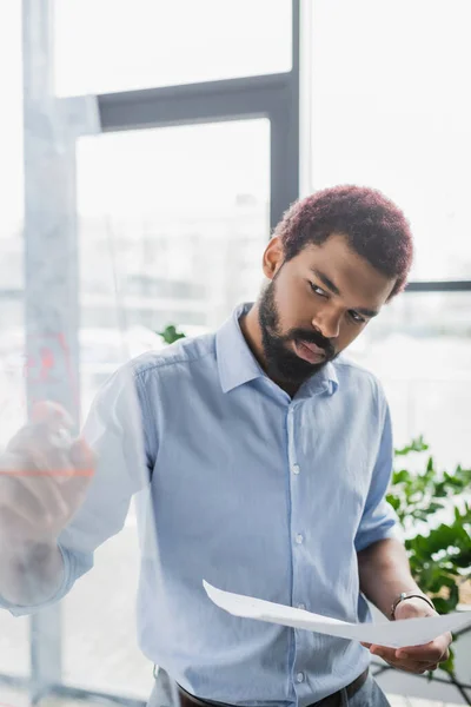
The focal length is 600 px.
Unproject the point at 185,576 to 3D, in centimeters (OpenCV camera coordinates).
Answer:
(-5, 20, 54)

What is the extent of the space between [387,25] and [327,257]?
897mm

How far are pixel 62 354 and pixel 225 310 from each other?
81cm

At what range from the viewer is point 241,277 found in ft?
3.97

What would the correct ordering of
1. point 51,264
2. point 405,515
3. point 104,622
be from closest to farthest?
1. point 51,264
2. point 104,622
3. point 405,515

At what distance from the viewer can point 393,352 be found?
137 centimetres

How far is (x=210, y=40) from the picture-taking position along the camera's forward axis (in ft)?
2.19

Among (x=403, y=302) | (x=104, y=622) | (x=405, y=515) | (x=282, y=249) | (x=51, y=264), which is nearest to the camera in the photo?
(x=51, y=264)

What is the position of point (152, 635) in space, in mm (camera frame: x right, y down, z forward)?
(-60, 205, 438)

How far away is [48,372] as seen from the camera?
21 cm

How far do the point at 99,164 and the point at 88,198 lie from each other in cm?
2

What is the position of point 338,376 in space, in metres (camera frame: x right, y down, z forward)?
(0.14, 0.03, 0.79)

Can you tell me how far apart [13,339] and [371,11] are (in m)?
1.34

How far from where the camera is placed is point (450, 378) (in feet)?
4.47

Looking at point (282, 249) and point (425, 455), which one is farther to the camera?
point (425, 455)

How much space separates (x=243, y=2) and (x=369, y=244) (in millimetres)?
644

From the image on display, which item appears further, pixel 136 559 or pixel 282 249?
pixel 282 249

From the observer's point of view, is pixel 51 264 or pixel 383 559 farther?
pixel 383 559

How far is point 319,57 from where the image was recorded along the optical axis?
1.29 meters

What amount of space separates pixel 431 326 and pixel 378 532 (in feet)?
2.19

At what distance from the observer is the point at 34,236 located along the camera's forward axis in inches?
8.7

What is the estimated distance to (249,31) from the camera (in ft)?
3.78

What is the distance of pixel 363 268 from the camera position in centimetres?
64
